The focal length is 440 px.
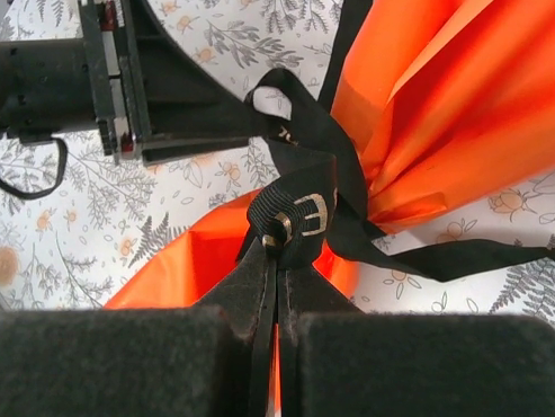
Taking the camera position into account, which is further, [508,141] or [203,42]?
[203,42]

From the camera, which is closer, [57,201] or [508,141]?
[508,141]

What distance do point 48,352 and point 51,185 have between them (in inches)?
18.71

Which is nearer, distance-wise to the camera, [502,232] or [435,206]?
[435,206]

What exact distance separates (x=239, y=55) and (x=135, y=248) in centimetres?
19.2

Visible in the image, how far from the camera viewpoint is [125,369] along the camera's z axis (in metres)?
0.032

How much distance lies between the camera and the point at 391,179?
0.823 feet

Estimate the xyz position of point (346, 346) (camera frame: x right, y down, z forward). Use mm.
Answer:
(5, 10, 33)

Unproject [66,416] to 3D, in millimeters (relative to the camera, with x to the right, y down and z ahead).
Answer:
(-14, 14, 31)

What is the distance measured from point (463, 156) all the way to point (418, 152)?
24 mm

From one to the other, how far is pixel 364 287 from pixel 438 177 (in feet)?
0.344

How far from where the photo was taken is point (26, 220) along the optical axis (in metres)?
0.464

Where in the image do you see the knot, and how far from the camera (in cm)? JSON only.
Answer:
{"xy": [283, 241], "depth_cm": 11.4}

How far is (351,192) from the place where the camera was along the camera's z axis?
9.67 inches

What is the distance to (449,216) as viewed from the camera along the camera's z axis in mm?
288

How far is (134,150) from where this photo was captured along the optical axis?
0.254m

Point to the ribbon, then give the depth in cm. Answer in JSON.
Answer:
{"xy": [301, 212], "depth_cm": 11.6}

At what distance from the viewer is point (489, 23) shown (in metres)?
0.204

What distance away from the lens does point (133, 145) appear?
25.1 centimetres
